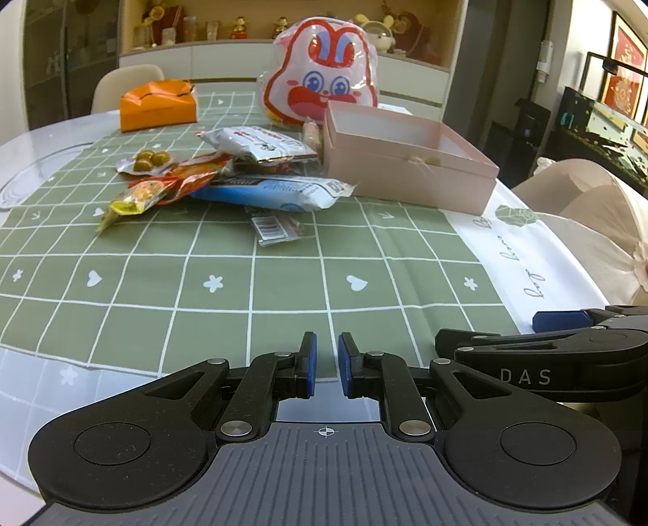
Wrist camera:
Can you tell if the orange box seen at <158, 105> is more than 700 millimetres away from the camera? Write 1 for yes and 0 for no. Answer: 0
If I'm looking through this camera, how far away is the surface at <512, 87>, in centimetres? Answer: 226.3
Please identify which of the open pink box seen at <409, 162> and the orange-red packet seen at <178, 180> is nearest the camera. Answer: orange-red packet
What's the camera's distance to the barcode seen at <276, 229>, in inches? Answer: 9.3
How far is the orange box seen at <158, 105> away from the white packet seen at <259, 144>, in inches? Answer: 13.8
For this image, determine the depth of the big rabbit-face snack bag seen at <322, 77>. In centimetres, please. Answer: 42.8
